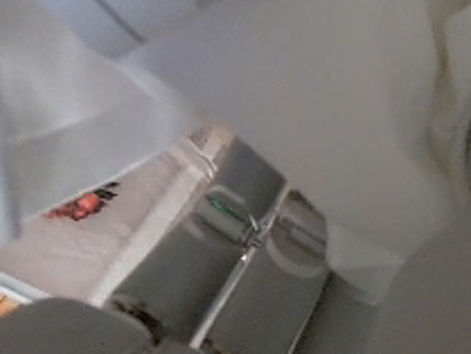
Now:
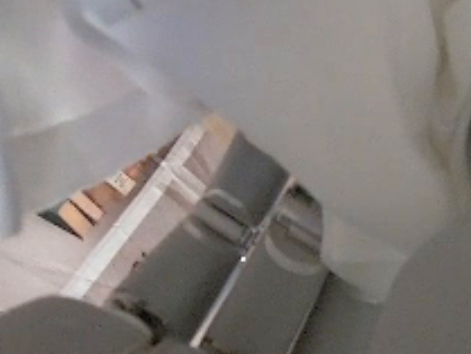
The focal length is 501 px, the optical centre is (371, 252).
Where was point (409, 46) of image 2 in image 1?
moved
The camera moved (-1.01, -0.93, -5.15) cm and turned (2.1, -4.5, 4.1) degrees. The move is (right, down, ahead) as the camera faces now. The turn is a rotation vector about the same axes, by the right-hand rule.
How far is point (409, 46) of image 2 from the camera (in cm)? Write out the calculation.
In image 1: it moved, so can't triangulate
Depth ≈ 8.2 cm
